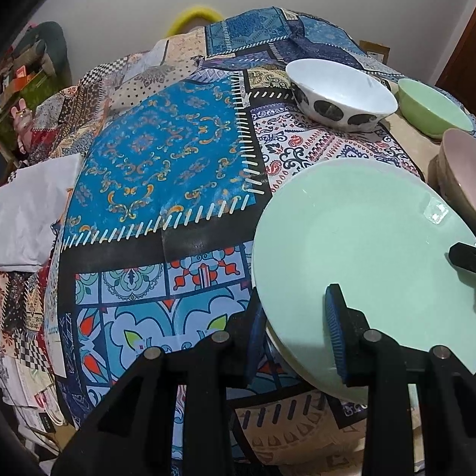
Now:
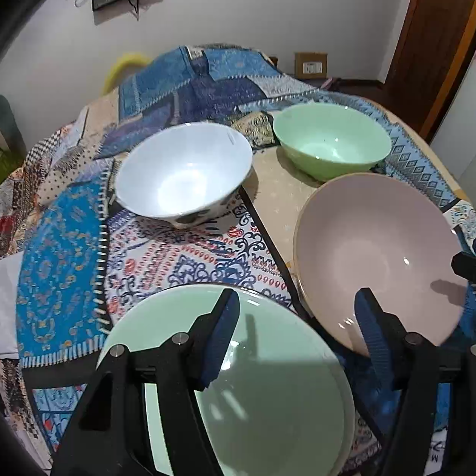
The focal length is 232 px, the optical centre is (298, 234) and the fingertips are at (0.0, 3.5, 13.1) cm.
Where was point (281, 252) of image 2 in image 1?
[417, 164]
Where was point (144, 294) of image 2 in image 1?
[313, 163]
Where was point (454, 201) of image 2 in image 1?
out of view
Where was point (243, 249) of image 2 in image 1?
[393, 155]
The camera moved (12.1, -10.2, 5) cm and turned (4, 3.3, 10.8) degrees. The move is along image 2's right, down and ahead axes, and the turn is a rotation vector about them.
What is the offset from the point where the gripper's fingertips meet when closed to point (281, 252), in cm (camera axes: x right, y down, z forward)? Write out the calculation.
Same point in image 1: (417, 164)
Lens distortion: too large to triangulate
Depth by eye ≈ 19.4 cm
Right of the camera = (x - centre x) * depth / focal length = (281 - 298) * 19.4 / 232 = -1.4 cm
Down from the camera = (y - centre y) * depth / focal length = (252 - 234) * 19.4 / 232 = 1.5 cm
Offset = (right, down, depth) - fingertips = (-1.4, 1.5, 19.4) - (0.0, 3.5, 13.1) = (-1.4, -2.0, 6.3) cm
Between the fingers? no
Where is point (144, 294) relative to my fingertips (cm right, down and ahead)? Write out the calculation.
Same point in image 1: (313, 163)
Lens distortion: too large to triangulate
Depth by eye ≈ 16.0 cm
Right of the camera ≈ -13.0 cm
Down from the camera ≈ 5.0 cm
Offset = (right, down, depth) - fingertips = (-13.0, 5.0, 16.0) - (0.0, 3.5, 13.1) = (-13.0, 1.5, 2.9) cm
Between the fingers? no
